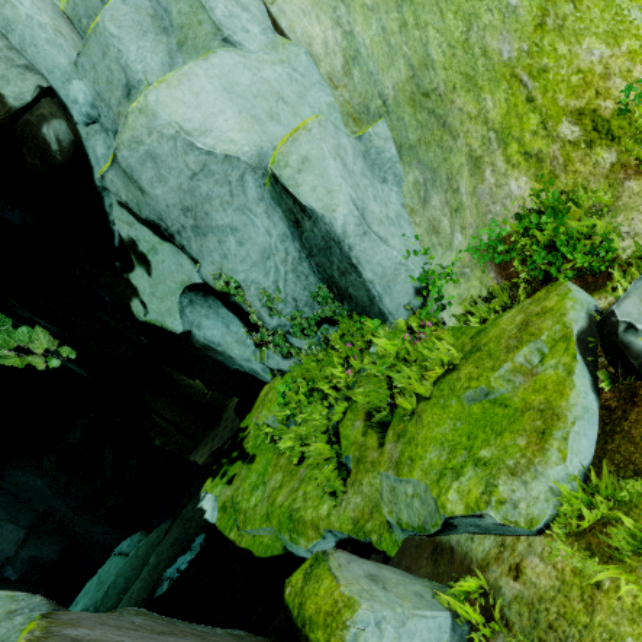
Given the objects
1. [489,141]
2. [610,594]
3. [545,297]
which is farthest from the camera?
[489,141]

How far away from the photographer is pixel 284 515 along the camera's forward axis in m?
6.44

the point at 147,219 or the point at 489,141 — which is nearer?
the point at 489,141

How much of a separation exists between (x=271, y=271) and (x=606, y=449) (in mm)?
5343

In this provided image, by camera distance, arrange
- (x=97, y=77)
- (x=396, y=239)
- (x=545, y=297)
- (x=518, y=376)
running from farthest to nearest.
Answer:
(x=97, y=77) → (x=396, y=239) → (x=545, y=297) → (x=518, y=376)

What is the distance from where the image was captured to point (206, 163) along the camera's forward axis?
658 centimetres

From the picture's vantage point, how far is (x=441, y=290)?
660 centimetres

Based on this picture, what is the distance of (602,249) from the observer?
14.2 ft

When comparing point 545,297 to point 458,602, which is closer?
point 458,602

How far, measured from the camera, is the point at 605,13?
5.36 meters

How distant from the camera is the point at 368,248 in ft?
21.2

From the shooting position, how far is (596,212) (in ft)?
17.2

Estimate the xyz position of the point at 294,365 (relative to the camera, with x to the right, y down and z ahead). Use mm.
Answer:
(-440, 827, 8182)

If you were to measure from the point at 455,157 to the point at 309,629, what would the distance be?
5735mm

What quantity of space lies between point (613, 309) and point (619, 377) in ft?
1.83

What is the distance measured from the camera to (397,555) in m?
4.41

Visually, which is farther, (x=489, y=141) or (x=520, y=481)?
(x=489, y=141)

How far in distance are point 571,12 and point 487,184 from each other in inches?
75.6

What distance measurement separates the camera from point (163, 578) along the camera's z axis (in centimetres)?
942

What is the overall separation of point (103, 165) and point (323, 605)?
7.25 metres

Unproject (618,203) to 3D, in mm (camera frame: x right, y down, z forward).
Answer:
(3286, -1271, 5118)

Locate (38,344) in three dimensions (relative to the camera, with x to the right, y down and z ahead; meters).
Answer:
(-2.18, 0.20, 3.74)

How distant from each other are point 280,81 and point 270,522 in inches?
261
